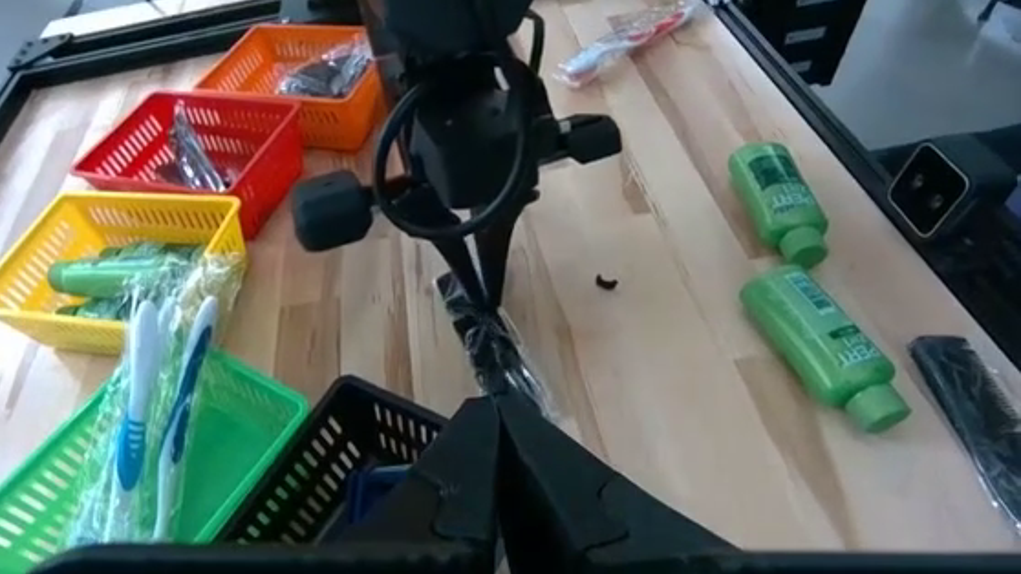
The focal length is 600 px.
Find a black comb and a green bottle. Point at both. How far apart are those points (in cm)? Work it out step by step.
Black comb: at (978, 408), depth ≈ 29.8 cm
Green bottle: at (835, 359), depth ≈ 30.2 cm
Gap in the image plane ≈ 7.4 cm
Depth gap = 30.2 - 29.8 = 0.4 cm
Straight-line distance = √(gap in the image plane² + depth gap²) = √(7.4² + 0.4²) = 7.4 cm
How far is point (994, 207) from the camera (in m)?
0.328
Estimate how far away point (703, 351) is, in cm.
34.6
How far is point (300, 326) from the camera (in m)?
0.405
